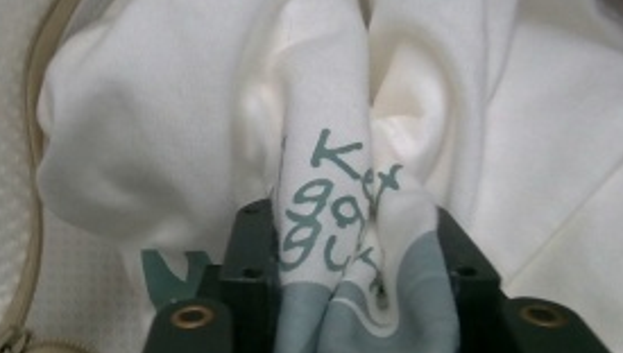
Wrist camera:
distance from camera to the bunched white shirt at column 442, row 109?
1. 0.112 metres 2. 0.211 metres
1
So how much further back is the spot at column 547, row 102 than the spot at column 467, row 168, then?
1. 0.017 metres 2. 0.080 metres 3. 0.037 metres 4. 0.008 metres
3
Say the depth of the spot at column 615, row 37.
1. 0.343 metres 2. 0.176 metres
2
